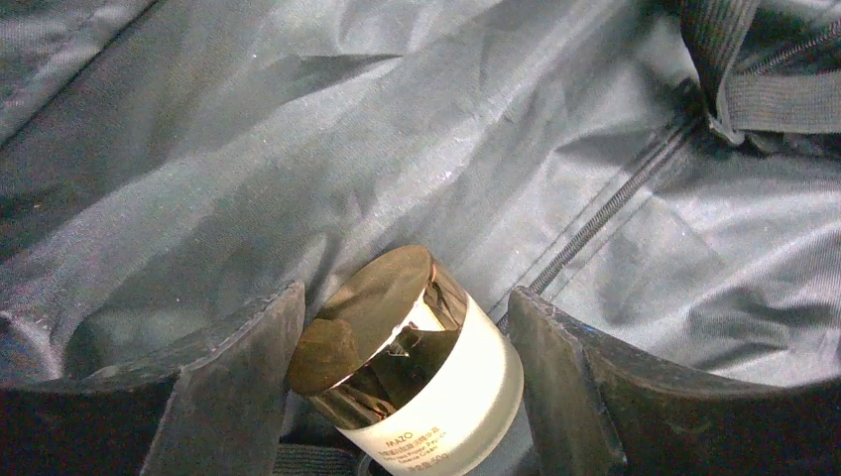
Reading the picture like a line of English text, which of the luggage or the frosted jar would you reach last?
(1) the frosted jar
(2) the luggage
=> (2)
A bar sliding in from the left side of the image would reach which one last, the frosted jar or the luggage?
(1) the frosted jar
(2) the luggage
=> (2)
Suppose a leash fixed at the camera lets a toy go as far as the luggage at most. Could the toy get to the frosted jar?
(1) yes
(2) no
=> (1)
A rope from the camera is just long enough to reach the frosted jar. Would it reach the luggage too?
(1) yes
(2) no
=> (2)
